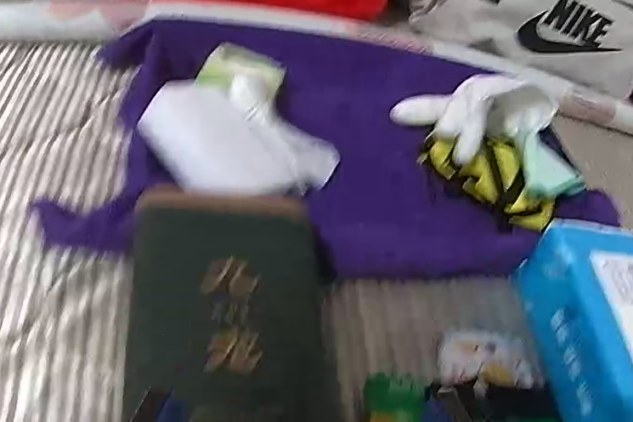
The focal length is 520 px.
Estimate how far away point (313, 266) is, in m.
0.221
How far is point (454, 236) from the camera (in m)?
0.289
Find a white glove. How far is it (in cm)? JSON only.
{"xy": [471, 108], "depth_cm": 32.8}
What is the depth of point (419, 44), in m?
0.425
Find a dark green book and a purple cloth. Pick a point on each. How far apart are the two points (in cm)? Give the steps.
Dark green book: pixel (224, 333), depth: about 18.8 cm
Purple cloth: pixel (379, 122), depth: about 38.8 cm
Difference in the image plane: about 16.2 cm
Depth difference = 38.8 - 18.8 = 20.0 cm
Distance = sqrt(difference in the image plane^2 + depth difference^2) = sqrt(16.2^2 + 20.0^2) = 25.7 cm
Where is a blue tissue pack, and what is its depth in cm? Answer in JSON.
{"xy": [607, 343], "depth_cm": 24.2}
